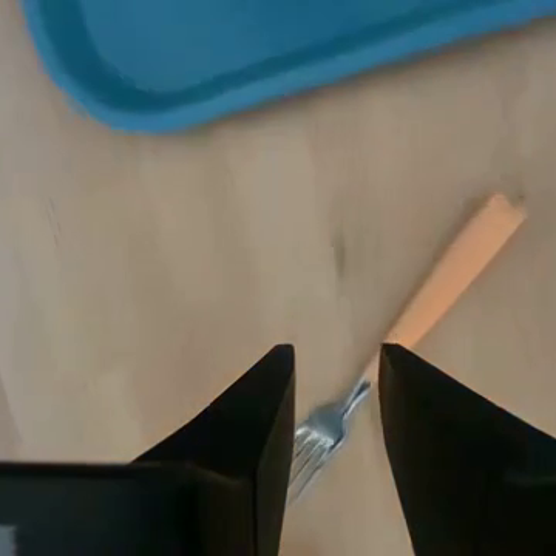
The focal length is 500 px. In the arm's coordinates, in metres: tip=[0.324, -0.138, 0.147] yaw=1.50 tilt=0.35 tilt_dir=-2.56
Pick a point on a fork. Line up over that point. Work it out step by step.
Fork: at (447, 286)
Spot straight below the gripper: (373, 298)
Offset right in the picture ≈ 0.037 m
Offset up in the picture ≈ 0.008 m
Picture right, in the arm's axes = (cos(yaw), sin(yaw)) = (cos(1.50), sin(1.50)) = (0.071, 0.997)
Picture up, in the arm's axes = (-sin(yaw), cos(yaw)) = (-0.997, 0.071)
Move = offset right * picture right + offset up * picture up = 0.037 * (0.071, 0.997) + 0.008 * (-0.997, 0.071) = (-0.005, 0.037) m
Goal = tip + move = (0.324, -0.138) + (-0.005, 0.037) = (0.319, -0.101) m
Length of the move = sqrt((-0.005)^2 + 0.037^2) = 0.037 m
Lined up to begin with (within 0.02 m)? 0.037 >= 0.02, so no
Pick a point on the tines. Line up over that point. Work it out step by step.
Tines: at (320, 440)
Spot straight below the gripper: (373, 298)
Offset right in the picture ≈ -0.027 m
Offset up in the picture ≈ -0.079 m
Picture right, in the arm's axes = (cos(yaw), sin(yaw)) = (cos(1.50), sin(1.50)) = (0.071, 0.997)
Picture up, in the arm's axes = (-sin(yaw), cos(yaw)) = (-0.997, 0.071)
Move = offset right * picture right + offset up * picture up = -0.027 * (0.071, 0.997) + (-0.079) * (-0.997, 0.071) = (0.077, -0.033) m
Goal = tip + move = (0.324, -0.138) + (0.077, -0.033) = (0.401, -0.171) m
Length of the move = sqrt(0.077^2 + (-0.033)^2) = 0.084 m
Lined up to begin with (within 0.02 m)? 0.084 >= 0.02, so no
